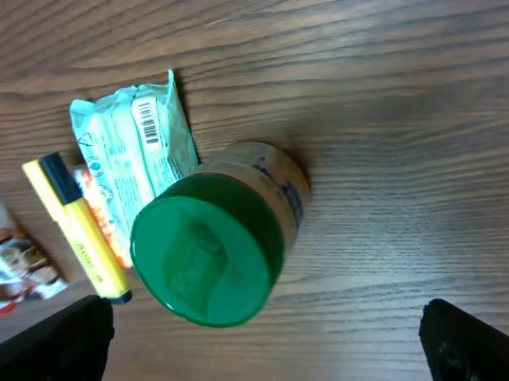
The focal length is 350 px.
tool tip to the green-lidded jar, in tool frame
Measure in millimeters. left: 21 millimeters, up: 2 millimeters and forward: 43 millimeters
